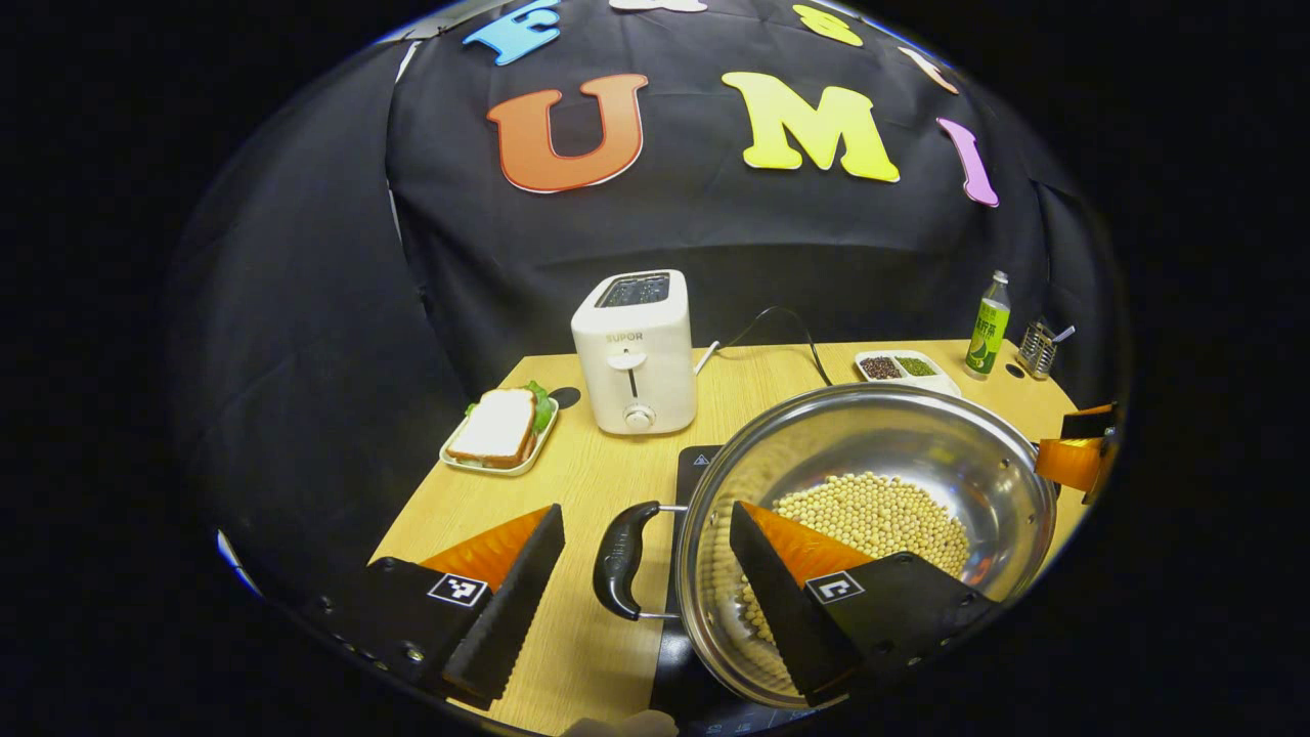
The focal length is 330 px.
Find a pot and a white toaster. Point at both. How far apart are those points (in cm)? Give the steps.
Pot: pixel (912, 433), depth ~ 19.5 cm
White toaster: pixel (629, 318), depth ~ 30.2 cm
Gap in the image plane ~ 25.4 cm
Depth gap = 30.2 - 19.5 = 10.7 cm
Straight-line distance = sqrt(gap in the image plane**2 + depth gap**2) = sqrt(25.4**2 + 10.7**2) = 27.6 cm
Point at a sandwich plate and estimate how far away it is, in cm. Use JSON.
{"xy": [520, 469], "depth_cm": 31.0}
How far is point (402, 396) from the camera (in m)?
0.515
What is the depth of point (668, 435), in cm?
36.2
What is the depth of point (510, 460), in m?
0.303
